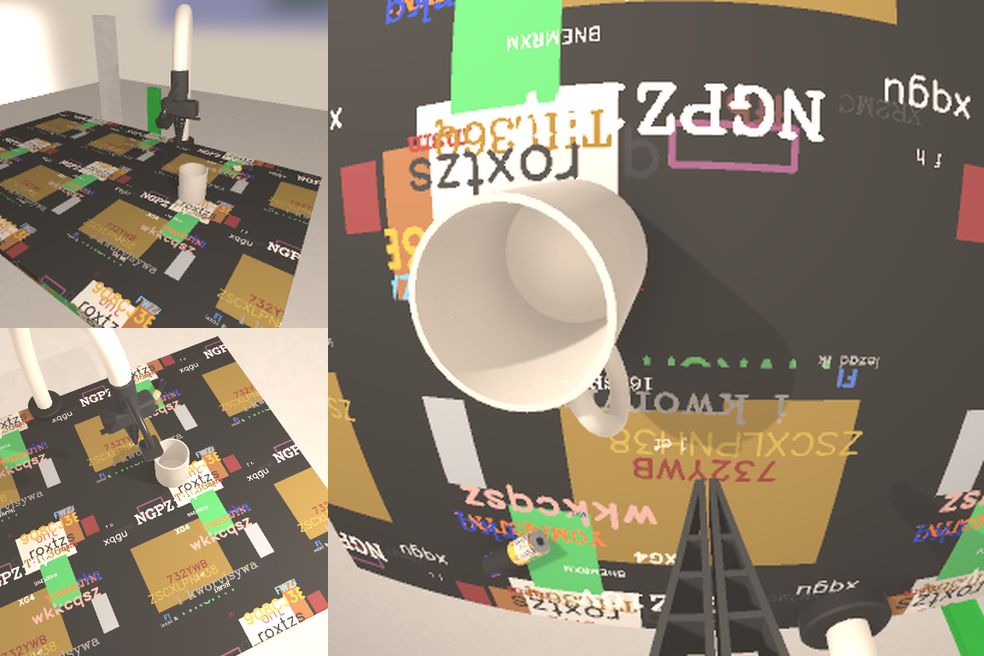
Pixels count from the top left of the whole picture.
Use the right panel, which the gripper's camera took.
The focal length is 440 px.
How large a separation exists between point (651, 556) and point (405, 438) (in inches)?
8.27

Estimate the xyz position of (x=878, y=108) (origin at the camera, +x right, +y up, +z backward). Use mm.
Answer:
(114, 114, -189)

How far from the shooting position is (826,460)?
0.268m

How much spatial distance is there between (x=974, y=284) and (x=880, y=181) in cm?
9.0

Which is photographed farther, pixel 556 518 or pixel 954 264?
pixel 556 518

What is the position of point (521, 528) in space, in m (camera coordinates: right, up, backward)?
(-0.108, -0.158, -0.316)

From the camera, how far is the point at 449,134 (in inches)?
8.41

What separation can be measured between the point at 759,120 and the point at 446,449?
297 mm

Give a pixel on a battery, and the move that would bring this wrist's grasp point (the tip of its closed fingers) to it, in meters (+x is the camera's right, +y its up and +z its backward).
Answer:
[517,554], offset (-0.123, -0.129, -0.190)

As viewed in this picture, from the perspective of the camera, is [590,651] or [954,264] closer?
[954,264]

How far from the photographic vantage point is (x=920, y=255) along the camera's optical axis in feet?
0.703

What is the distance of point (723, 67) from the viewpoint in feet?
0.627

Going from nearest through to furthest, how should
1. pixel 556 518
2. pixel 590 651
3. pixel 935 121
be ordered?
1. pixel 935 121
2. pixel 556 518
3. pixel 590 651

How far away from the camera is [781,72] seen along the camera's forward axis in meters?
0.189

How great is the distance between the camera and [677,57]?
191mm

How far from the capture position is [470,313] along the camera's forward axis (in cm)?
19.0

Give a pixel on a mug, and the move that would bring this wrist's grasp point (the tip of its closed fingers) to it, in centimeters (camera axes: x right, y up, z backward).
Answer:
(532, 296), offset (-8.2, 6.3, -12.8)

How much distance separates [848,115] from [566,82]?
14.5cm

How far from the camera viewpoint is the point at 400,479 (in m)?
0.313
